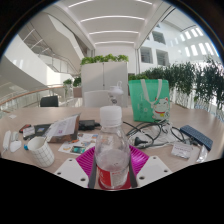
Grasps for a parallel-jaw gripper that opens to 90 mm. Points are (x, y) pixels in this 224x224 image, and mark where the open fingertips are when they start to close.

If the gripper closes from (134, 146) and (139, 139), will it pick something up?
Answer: Yes

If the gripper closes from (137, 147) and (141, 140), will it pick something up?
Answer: Yes

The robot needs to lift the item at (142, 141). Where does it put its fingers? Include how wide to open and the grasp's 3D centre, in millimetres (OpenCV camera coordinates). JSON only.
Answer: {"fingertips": [[135, 148], [140, 138]], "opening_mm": 64, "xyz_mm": [95, 117, 299]}

